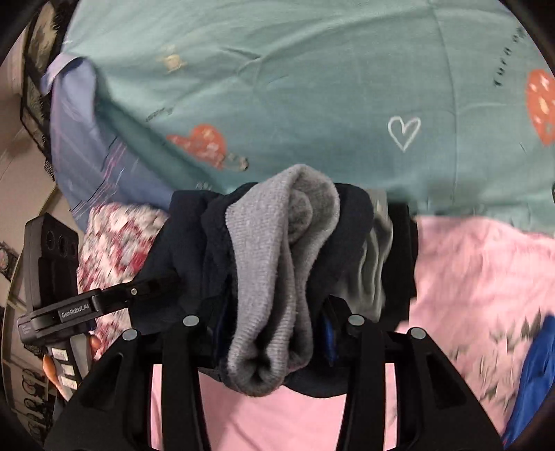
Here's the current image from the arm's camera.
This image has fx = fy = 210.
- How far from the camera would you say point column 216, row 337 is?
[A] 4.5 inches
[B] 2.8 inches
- [B] 2.8 inches
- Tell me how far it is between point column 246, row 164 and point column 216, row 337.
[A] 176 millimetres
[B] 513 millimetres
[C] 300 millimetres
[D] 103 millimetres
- [C] 300 millimetres
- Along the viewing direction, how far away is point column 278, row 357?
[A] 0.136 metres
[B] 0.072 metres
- [B] 0.072 metres
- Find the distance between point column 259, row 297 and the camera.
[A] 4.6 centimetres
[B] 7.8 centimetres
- [B] 7.8 centimetres
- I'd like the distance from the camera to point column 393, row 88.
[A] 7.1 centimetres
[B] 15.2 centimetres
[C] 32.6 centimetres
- [B] 15.2 centimetres
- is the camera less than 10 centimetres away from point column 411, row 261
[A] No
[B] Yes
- [A] No
